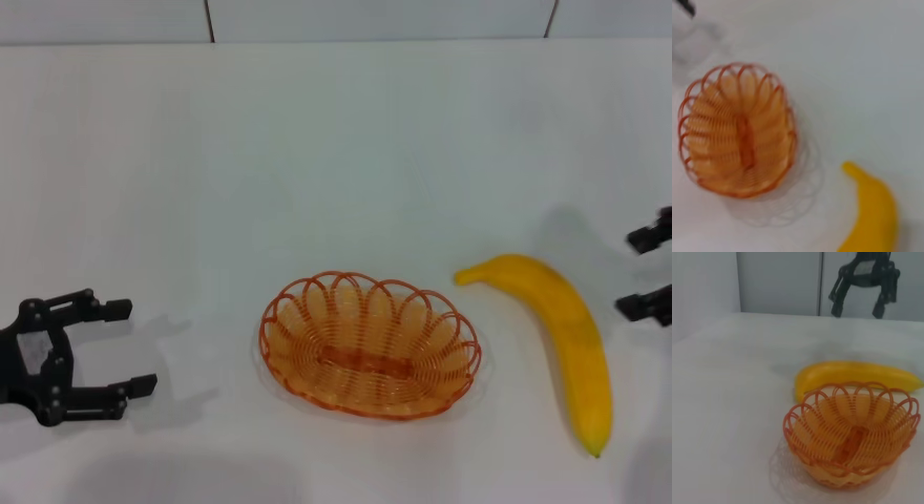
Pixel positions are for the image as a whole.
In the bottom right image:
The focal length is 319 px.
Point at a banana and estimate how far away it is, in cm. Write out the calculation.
Pixel: (855, 375)
Endpoints: (793, 384), (910, 373)
Span in the image = √((910 - 793)² + (384 - 373)²) = 118 px
True span ≈ 17.1 cm
Depth = focal length × true span / span in the image = 319 × 17.1 / 118 = 46.2 cm
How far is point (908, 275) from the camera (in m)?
0.788
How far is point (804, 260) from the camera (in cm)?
85.6
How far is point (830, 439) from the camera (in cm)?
36.2
